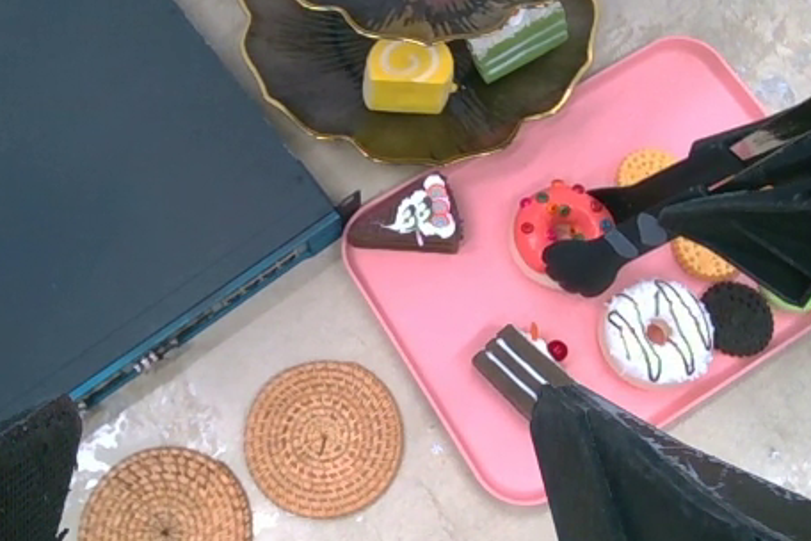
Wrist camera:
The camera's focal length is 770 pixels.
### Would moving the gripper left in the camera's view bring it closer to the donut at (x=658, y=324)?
No.

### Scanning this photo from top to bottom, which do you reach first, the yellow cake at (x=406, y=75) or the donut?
The yellow cake.

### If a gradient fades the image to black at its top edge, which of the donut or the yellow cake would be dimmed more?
The yellow cake.

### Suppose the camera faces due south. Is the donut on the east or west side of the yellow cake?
West.

